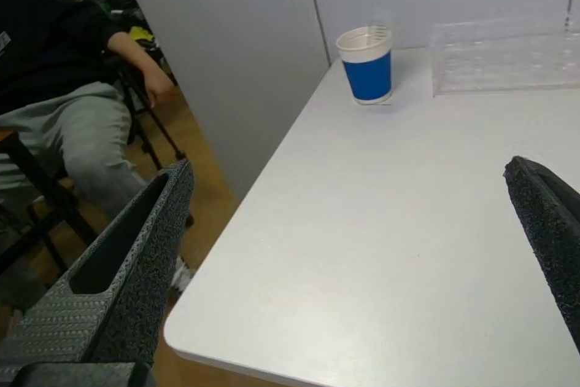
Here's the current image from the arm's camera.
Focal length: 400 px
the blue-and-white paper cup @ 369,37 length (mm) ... 116
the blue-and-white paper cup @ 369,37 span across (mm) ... 65
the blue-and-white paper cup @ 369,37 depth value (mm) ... 586
